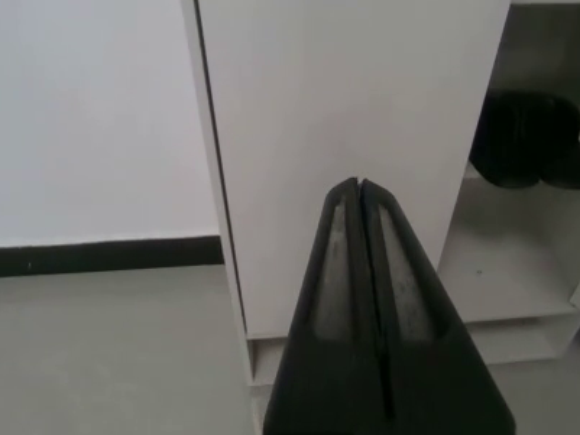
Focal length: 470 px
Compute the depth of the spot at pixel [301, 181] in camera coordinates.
approximately 44 cm

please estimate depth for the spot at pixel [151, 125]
approximately 70 cm

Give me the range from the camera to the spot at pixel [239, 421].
approximately 68 cm

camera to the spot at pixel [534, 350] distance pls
approximately 74 cm

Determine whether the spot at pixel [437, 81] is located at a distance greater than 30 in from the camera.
nope

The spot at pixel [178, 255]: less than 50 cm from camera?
nope

